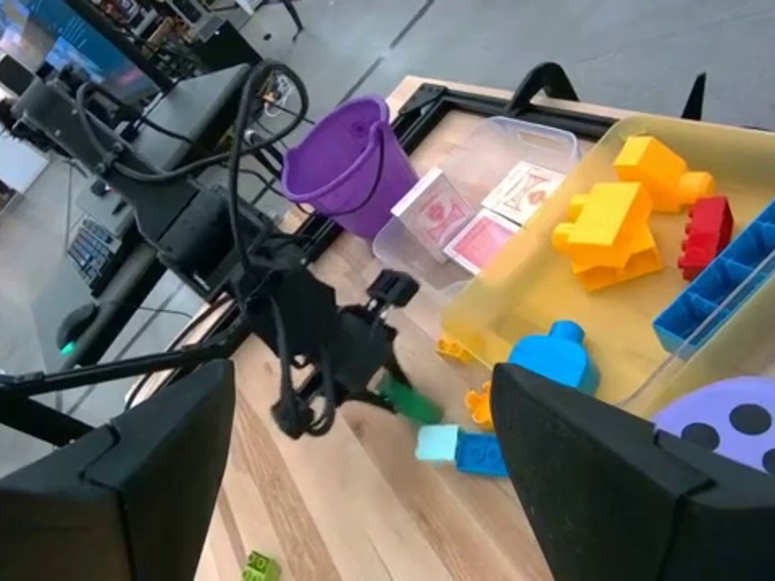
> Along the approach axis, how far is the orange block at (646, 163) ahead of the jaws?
About 343 mm.
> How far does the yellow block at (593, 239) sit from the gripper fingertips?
About 377 mm.
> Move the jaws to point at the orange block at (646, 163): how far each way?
Right: 262 mm, then up: 5 mm.
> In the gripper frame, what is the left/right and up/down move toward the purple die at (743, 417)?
Right: 217 mm, then down: 103 mm.
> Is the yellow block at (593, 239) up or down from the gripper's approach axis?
Down.
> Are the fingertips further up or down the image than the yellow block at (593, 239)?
Down.
